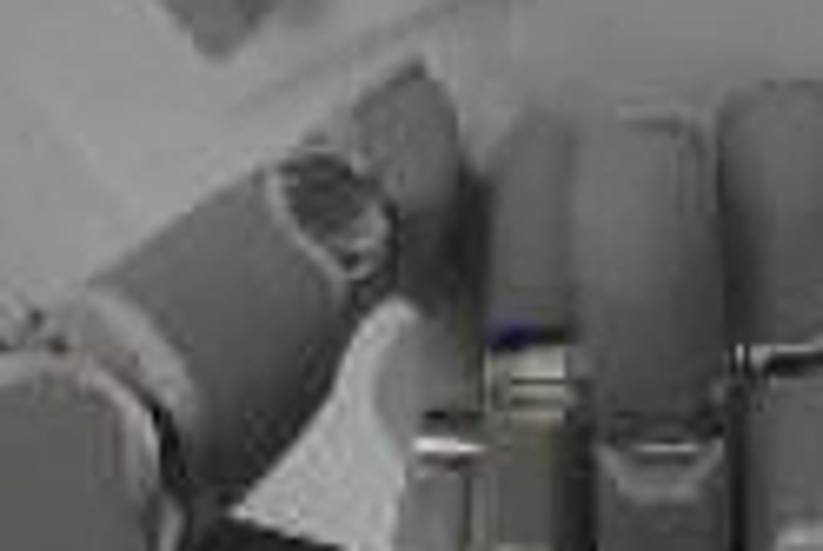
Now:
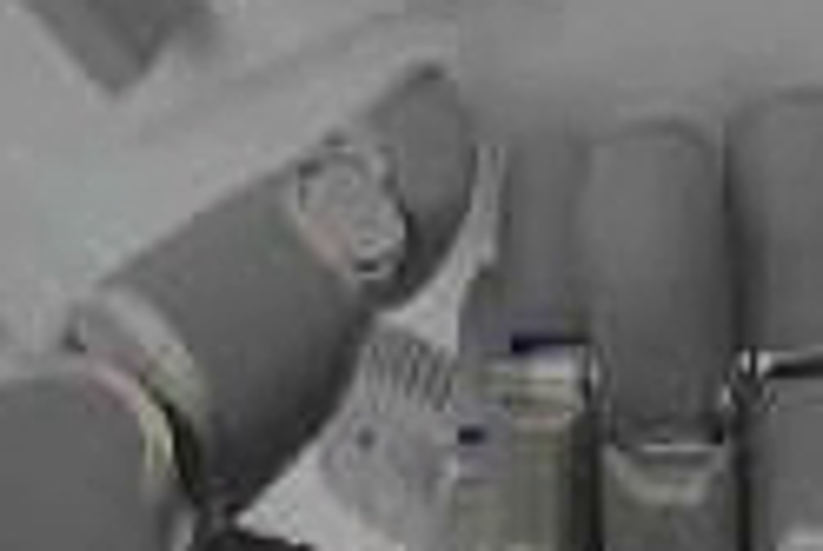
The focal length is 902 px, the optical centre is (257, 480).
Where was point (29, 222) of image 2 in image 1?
[97, 207]
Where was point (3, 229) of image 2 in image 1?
[68, 215]
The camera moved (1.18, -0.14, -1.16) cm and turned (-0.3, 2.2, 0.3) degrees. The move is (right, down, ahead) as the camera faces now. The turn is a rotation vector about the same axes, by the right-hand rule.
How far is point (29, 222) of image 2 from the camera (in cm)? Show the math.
Same point in image 1: (97, 207)
Lens distortion: too large to triangulate
Depth by eye ≈ 24.3 cm
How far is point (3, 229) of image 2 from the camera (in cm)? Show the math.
Same point in image 1: (68, 215)
Lens distortion: too large to triangulate
Depth by eye ≈ 25.3 cm
